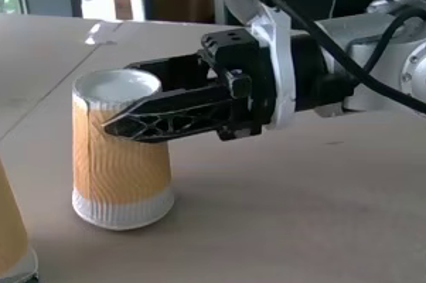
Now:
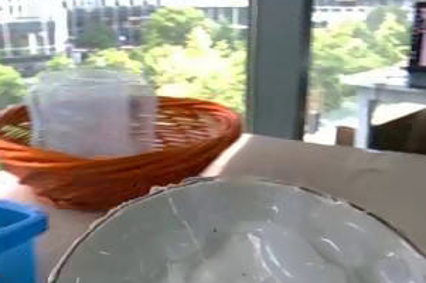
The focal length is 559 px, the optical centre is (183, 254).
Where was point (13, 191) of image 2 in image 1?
out of view
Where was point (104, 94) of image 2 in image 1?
out of view
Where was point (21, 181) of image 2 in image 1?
out of view
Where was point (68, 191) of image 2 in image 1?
out of view
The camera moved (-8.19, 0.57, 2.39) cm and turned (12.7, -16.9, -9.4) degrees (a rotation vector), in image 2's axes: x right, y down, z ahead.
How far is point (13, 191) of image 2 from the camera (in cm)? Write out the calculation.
In image 1: out of view, so can't triangulate
Depth by eye: about 60.7 cm
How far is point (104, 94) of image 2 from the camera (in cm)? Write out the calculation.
In image 1: out of view, so can't triangulate
Depth by eye: about 56.3 cm
